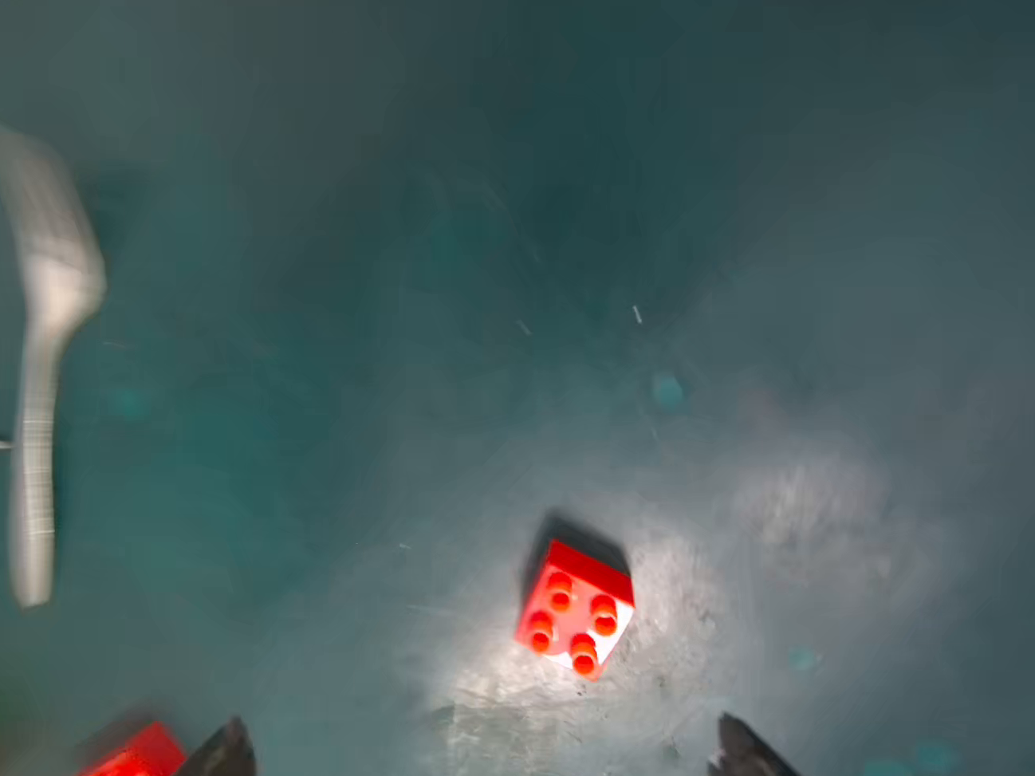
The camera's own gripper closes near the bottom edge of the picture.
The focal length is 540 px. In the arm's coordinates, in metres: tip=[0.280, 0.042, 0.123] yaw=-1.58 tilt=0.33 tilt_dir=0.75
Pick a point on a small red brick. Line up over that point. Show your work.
Small red brick: pixel (577, 609)
Going straight down, the gripper lands at: (538, 532)
Error right in the picture ~ 0.016 m
Error up in the picture ~ -0.020 m
Picture right, in the arm's axes = (cos(yaw), sin(yaw)) = (cos(-1.58), sin(-1.58)) = (-0.009, -1.000)
Picture up, in the arm's axes = (-sin(yaw), cos(yaw)) = (1.000, -0.009)
Move = error right * picture right + error up * picture up = 0.016 * (-0.009, -1.000) + (-0.020) * (1.000, -0.009) = (-0.020, -0.016) m
Target = tip + move = (0.280, 0.042) + (-0.020, -0.016) = (0.260, 0.026) m
Length of the move = sqrt((-0.020)**2 + (-0.016)**2) = 0.026 m
Lined up before the move (within 0.02 m)? 0.026 >= 0.02, so no
